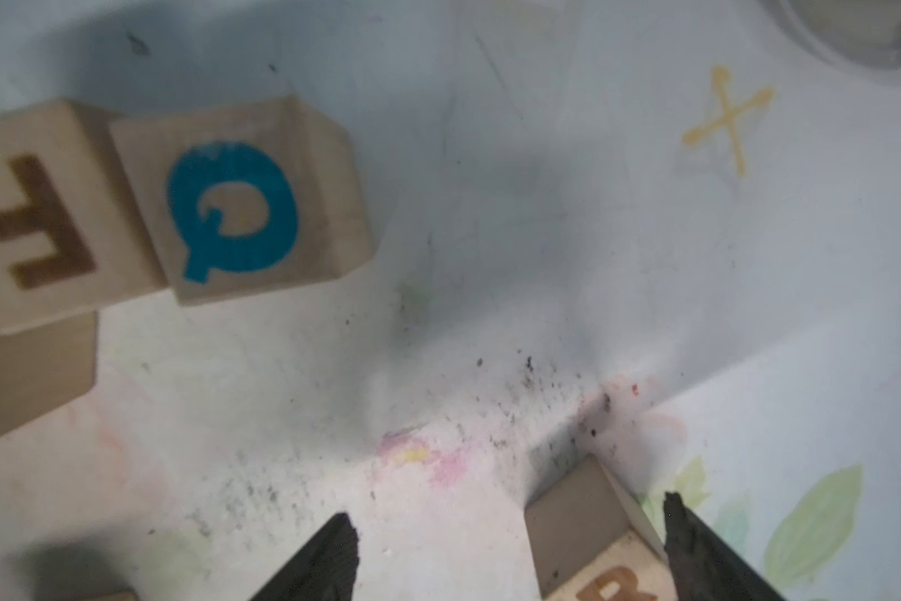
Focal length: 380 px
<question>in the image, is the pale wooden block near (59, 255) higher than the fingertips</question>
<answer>yes</answer>
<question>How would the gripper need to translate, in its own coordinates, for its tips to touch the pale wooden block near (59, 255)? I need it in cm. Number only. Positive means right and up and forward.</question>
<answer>[-8.0, 6.6, -0.2]</answer>
